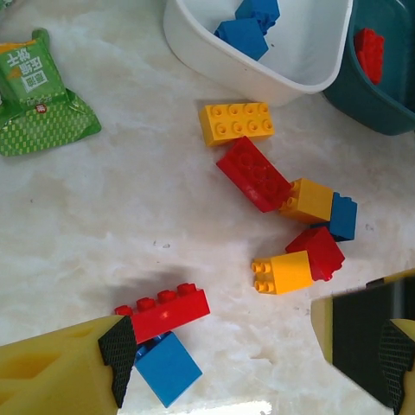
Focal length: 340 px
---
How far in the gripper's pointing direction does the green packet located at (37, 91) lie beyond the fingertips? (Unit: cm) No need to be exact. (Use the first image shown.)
17 cm

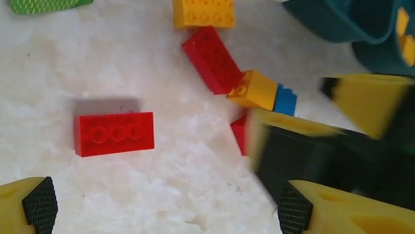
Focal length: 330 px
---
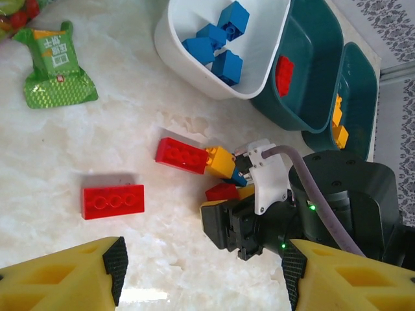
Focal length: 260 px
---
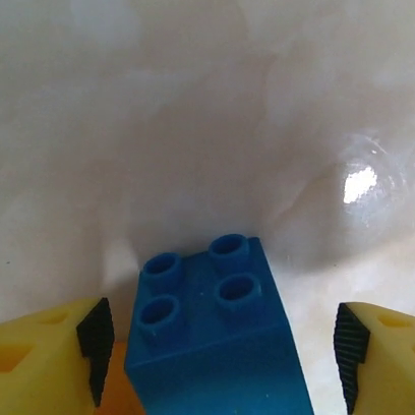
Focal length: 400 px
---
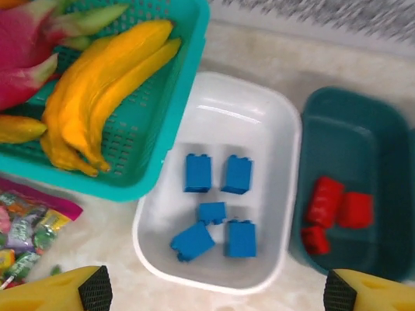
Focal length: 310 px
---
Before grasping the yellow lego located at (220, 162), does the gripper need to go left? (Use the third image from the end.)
nope

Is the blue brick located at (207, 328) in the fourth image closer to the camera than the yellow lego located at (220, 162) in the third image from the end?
yep

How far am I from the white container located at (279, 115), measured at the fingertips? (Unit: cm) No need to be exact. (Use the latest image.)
33 cm

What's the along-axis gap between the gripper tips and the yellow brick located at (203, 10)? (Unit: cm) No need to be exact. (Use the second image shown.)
25 cm

